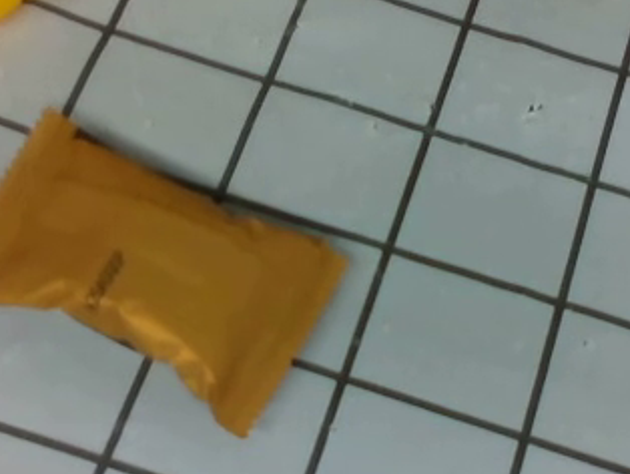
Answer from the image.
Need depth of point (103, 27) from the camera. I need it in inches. 14.0 inches
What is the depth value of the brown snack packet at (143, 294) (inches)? 11.5 inches
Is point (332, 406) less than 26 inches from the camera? yes
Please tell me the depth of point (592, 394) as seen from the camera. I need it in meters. 0.311 meters
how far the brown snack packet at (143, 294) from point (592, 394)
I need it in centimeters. 11.7 centimeters
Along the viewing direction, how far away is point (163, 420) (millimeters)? 301 millimeters
